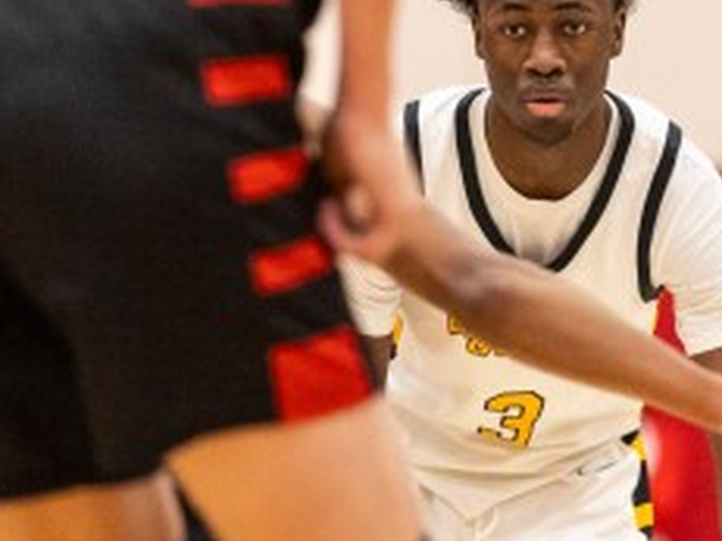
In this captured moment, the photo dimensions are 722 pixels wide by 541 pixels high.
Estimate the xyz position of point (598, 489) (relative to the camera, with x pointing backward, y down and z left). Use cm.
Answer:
(-1072, 40, -43)

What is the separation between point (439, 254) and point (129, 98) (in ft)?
2.48

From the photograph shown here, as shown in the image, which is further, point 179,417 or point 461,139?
point 461,139

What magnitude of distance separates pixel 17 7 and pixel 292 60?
31cm

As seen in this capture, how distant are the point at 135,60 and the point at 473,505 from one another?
532cm

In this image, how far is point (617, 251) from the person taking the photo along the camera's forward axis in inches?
410

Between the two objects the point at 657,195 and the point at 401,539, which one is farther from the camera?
the point at 657,195

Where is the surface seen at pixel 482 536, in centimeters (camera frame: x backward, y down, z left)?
(-1072, 48, -22)

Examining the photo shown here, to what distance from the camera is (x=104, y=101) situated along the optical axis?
540 cm

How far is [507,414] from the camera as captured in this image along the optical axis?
10494mm

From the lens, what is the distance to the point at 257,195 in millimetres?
5486

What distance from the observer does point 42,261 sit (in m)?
5.49

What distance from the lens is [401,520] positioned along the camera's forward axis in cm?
577

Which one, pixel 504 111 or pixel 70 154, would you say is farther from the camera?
pixel 504 111

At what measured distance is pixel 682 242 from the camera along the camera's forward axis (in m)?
10.4

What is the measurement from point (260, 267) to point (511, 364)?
490cm

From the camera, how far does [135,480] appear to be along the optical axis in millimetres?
5851

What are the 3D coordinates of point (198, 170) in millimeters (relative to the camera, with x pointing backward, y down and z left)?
(-5417, -92, 149)

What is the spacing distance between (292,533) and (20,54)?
0.55 metres

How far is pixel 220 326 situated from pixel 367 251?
368 mm

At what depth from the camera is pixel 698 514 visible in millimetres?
18377
